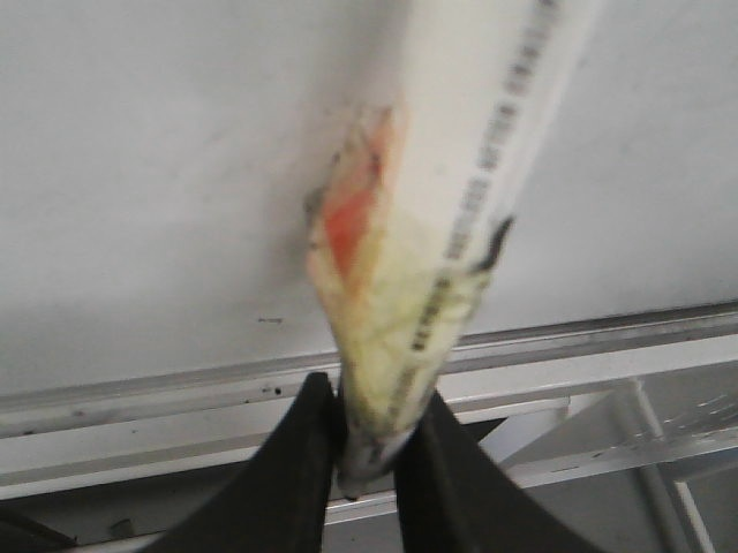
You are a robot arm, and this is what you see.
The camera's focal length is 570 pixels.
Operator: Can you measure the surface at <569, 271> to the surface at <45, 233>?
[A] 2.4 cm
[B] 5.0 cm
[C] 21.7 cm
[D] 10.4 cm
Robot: [D] 10.4 cm
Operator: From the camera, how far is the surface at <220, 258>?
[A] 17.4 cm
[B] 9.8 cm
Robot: [B] 9.8 cm
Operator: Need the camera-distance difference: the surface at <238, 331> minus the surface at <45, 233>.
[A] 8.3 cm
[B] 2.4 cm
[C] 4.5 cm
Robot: [C] 4.5 cm
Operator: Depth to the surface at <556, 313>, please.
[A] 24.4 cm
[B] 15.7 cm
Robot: [B] 15.7 cm
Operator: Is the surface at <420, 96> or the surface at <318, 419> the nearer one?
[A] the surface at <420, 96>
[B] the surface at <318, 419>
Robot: [A] the surface at <420, 96>
